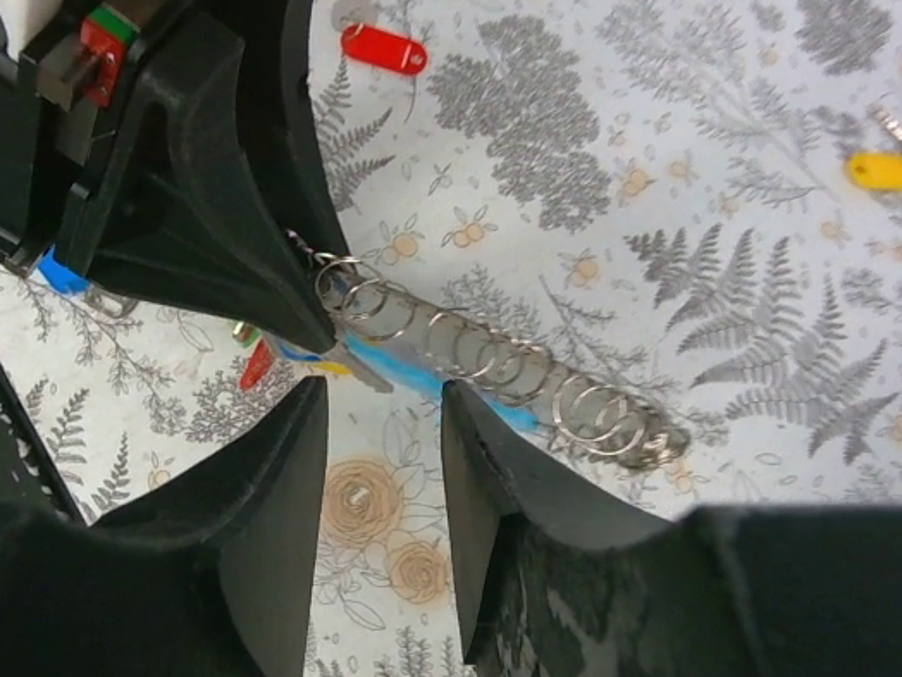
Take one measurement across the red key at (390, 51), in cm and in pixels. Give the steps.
Physical size: about 4.9 cm
Edges: (341, 35), (426, 63)
Size in pixels = sqrt((426 - 341)^2 + (63 - 35)^2) = 89 px
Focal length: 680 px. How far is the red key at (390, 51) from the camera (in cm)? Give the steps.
Depth = focal length * physical size / size in pixels = 680 * 4.9 / 89 = 37.4 cm
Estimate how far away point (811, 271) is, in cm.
35.3
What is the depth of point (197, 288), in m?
0.205
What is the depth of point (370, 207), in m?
0.346
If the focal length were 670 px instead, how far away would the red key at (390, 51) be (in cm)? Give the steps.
Depth = focal length * physical size / size in pixels = 670 * 4.9 / 89 = 36.9 cm
